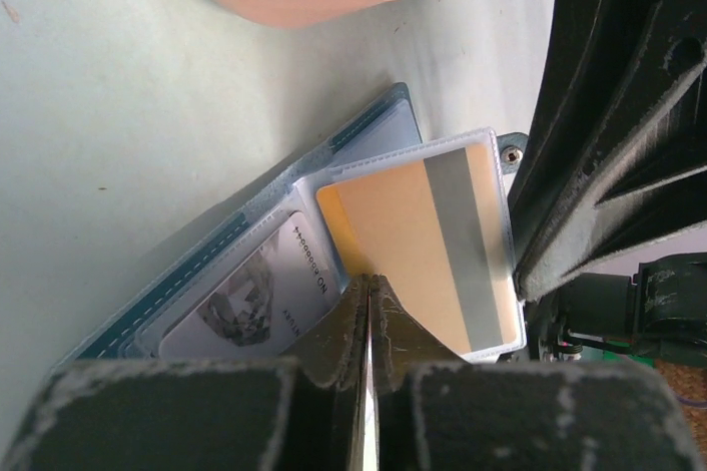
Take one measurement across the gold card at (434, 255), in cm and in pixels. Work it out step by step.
Real size ≈ 5.1 cm
Edge pixels: (352, 276), (509, 237)
Size in the image = √((509 - 352)² + (276 - 237)²) = 162 px
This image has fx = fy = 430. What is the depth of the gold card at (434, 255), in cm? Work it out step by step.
Distance = focal length · real size / size in the image = 430 · 5.1 / 162 = 13.5 cm
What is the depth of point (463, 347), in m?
0.15
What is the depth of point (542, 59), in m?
0.38
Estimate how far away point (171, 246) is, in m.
0.10
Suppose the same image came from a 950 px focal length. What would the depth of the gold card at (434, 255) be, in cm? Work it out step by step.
Distance = focal length · real size / size in the image = 950 · 5.1 / 162 = 29.9 cm
